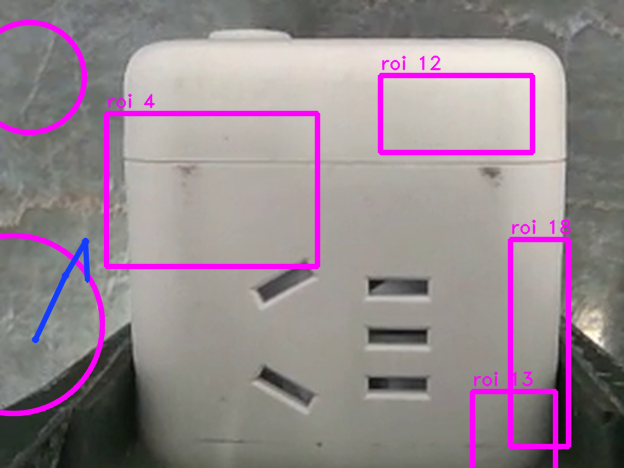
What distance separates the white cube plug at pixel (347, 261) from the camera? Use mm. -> 105 mm
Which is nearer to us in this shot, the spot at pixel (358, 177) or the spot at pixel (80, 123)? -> the spot at pixel (358, 177)
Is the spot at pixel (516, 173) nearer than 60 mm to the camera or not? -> no
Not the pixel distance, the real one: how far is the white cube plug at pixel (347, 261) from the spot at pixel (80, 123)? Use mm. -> 84 mm
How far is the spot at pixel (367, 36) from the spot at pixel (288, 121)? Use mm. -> 64 mm
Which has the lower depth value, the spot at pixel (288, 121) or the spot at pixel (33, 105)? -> the spot at pixel (288, 121)
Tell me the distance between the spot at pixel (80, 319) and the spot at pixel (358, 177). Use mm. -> 91 mm
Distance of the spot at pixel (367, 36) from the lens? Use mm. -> 162 mm
